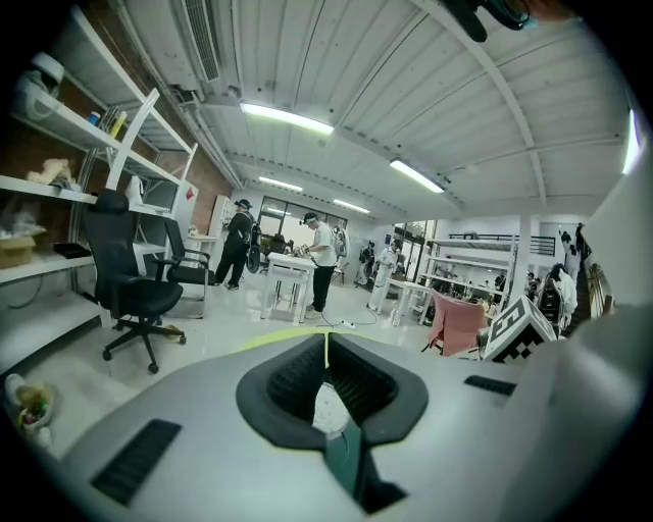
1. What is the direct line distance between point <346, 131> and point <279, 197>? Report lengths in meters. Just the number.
3.573
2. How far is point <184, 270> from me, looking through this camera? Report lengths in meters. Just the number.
1.399
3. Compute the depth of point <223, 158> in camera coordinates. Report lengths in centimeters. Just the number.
291.0
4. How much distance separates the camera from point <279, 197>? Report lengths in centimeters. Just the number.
507.1
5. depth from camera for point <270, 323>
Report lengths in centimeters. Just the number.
185.9
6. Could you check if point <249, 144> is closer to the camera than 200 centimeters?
No
